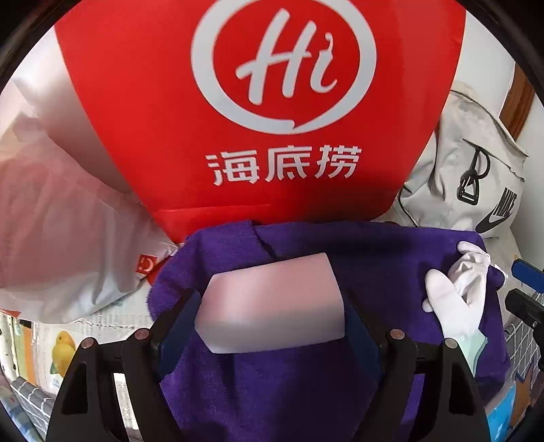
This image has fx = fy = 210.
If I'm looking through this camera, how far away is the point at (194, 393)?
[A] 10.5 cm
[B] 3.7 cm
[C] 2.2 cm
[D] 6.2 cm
[A] 10.5 cm
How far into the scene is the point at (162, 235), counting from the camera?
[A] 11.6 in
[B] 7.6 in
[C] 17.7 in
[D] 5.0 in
[B] 7.6 in
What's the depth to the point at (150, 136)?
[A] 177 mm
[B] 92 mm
[B] 92 mm
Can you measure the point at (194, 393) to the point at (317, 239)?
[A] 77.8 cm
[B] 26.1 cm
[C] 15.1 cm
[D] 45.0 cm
[C] 15.1 cm
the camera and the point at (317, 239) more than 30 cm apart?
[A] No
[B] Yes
[A] No
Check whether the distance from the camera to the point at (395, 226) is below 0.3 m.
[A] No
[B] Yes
[B] Yes
